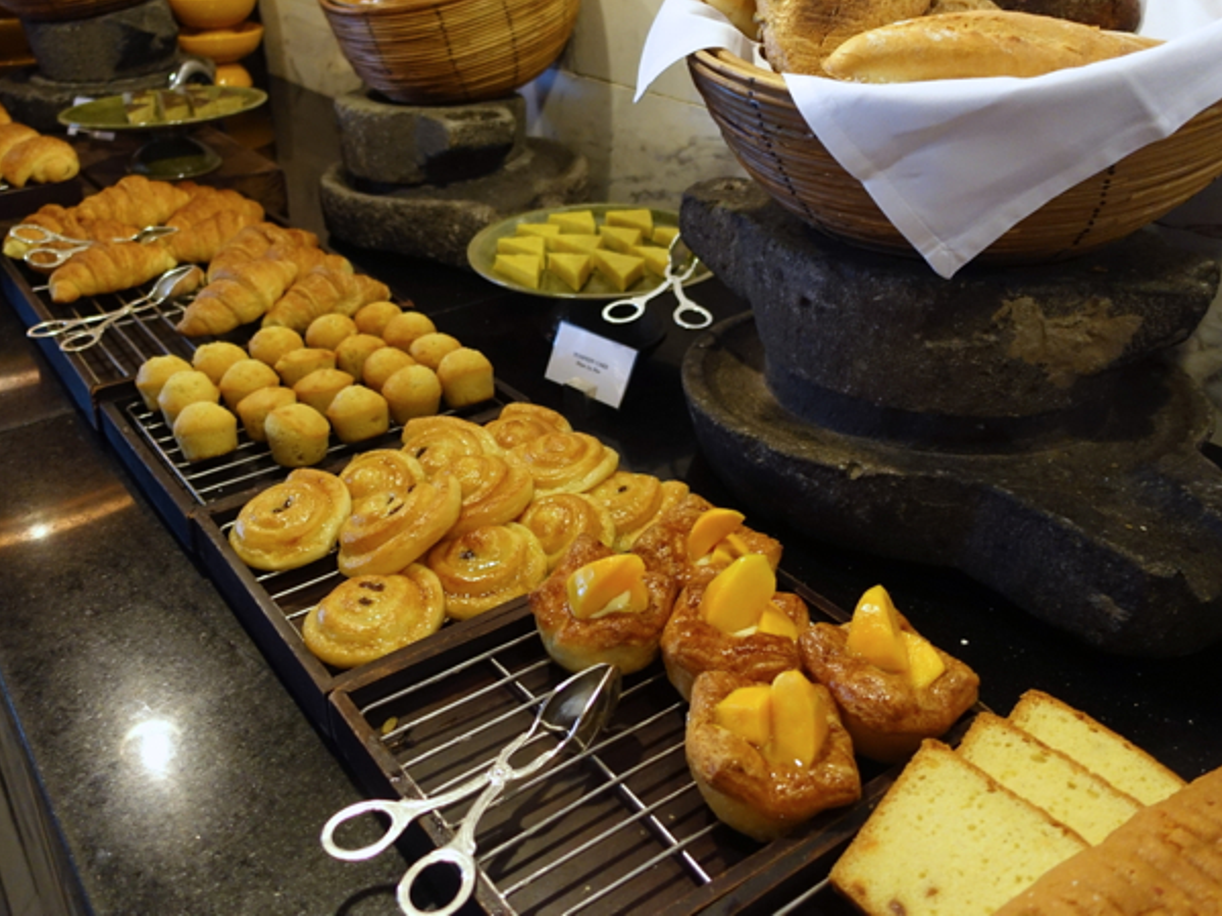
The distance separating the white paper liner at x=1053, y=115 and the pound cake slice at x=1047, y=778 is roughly 12.4 inches.
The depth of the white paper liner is 25.5 inches.
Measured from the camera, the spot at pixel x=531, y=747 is 28.7 inches away.
